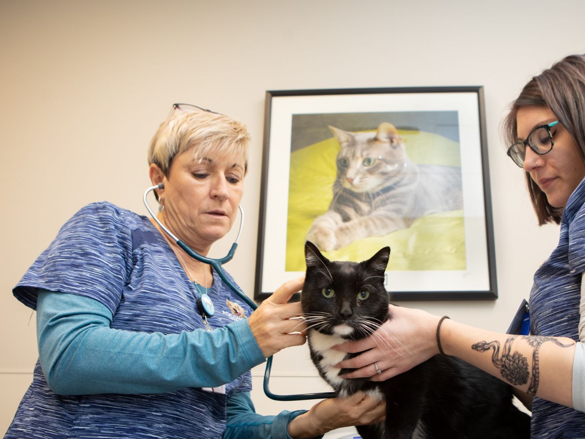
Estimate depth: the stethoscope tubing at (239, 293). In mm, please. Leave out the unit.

983

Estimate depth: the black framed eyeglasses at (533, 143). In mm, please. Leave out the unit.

843

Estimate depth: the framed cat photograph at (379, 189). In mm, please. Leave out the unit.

1488

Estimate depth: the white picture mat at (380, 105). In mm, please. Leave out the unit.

1541

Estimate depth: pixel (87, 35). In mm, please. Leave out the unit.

1667

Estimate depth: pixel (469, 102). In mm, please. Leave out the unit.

1535

